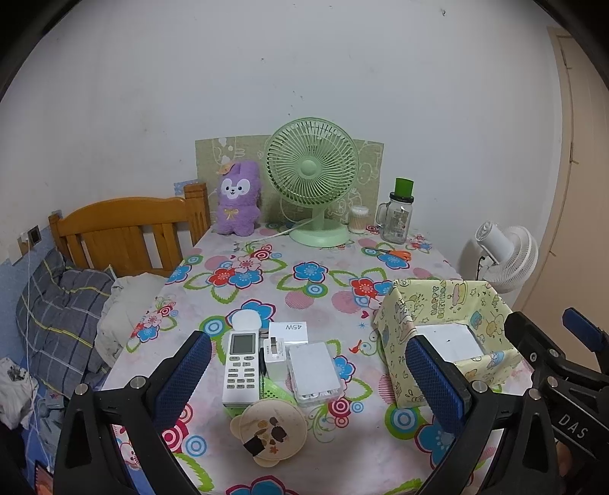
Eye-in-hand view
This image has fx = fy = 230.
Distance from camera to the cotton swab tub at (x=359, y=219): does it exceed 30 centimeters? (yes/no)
yes
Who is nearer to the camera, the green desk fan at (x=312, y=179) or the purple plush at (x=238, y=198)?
the green desk fan
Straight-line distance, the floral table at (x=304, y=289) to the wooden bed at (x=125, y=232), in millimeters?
753 millimeters
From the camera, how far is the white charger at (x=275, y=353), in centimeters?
26.8 centimeters
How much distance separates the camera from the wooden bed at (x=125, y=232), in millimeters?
694 millimeters
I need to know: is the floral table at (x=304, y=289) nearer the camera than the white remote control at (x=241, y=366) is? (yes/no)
no
